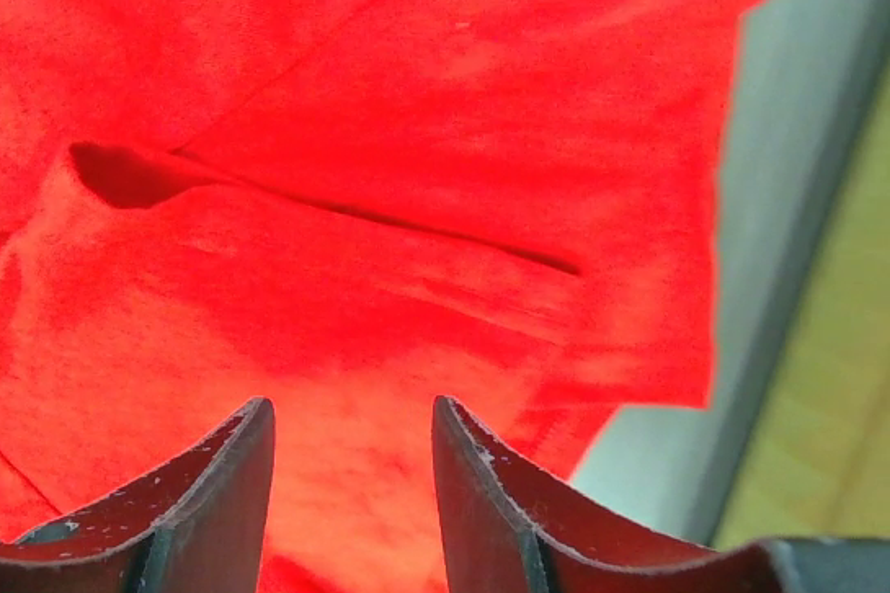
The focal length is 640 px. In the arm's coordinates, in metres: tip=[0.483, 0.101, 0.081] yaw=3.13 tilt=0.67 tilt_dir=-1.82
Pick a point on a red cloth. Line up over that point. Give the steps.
Red cloth: at (351, 173)
Where the gripper would land: (321, 349)
Offset right in the image ~ 0.008 m
Offset up in the image ~ 0.054 m
Image right, in the arm's axes = (cos(yaw), sin(yaw)) = (cos(3.13), sin(3.13)) = (-1.000, 0.012)
Image up, in the arm's axes = (-sin(yaw), cos(yaw)) = (-0.012, -1.000)
Move = offset right * image right + offset up * image up = 0.008 * (-1.000, 0.012) + 0.054 * (-0.012, -1.000) = (-0.009, -0.054) m
Goal = tip + move = (0.483, 0.101) + (-0.009, -0.054) = (0.474, 0.047) m
Distance to move = sqrt((-0.009)**2 + (-0.054)**2) = 0.055 m
Lined up to begin with (within 0.02 m)? 0.055 >= 0.02, so no
